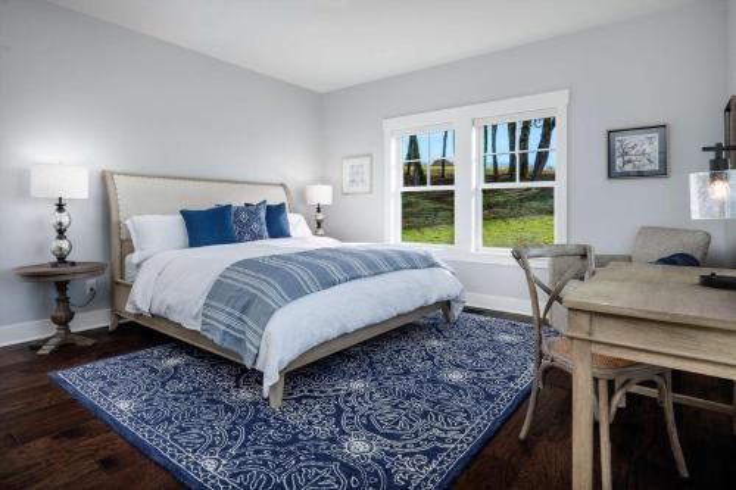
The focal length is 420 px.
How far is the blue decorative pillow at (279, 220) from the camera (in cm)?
443.0
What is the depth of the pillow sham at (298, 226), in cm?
485.9
